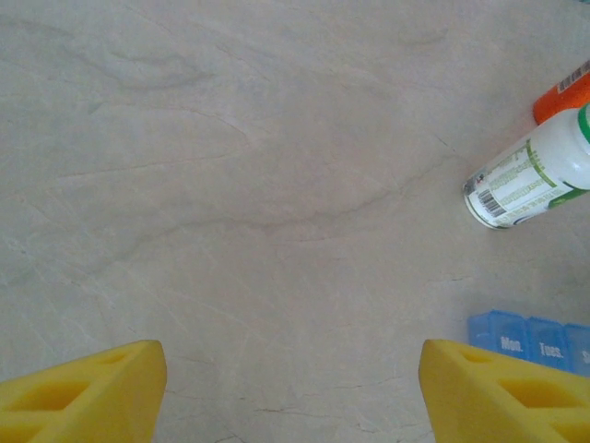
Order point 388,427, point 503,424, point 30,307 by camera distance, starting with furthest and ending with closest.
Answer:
point 388,427 → point 30,307 → point 503,424

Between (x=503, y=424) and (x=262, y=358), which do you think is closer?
(x=503, y=424)

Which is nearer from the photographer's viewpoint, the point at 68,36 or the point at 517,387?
the point at 517,387

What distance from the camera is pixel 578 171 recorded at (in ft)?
0.660

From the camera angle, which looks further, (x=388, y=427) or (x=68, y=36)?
(x=68, y=36)

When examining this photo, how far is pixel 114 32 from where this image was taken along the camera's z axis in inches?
10.16

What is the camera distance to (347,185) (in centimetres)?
25.7

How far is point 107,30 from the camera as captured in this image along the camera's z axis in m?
0.257

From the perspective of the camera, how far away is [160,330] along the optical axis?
0.193 metres

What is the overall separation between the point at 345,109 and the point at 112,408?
0.260 m

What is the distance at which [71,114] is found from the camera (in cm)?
22.7

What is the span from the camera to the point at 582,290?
273mm

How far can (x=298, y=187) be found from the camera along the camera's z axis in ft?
0.810

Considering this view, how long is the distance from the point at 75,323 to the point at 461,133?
31.0 centimetres

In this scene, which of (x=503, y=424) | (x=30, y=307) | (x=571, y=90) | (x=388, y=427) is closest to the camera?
(x=503, y=424)

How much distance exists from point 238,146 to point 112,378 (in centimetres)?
19.7

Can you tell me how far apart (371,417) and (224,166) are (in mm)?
176

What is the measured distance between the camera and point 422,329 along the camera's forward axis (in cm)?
23.0

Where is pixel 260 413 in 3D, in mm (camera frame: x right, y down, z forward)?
(-16, 101, 190)

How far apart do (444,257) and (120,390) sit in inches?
9.16

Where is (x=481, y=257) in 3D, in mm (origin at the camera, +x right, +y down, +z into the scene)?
(140, 25, 262)

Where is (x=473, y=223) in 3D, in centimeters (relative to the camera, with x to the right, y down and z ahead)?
(13.9, 0.1, 27.2)

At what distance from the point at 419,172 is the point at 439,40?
15.8cm
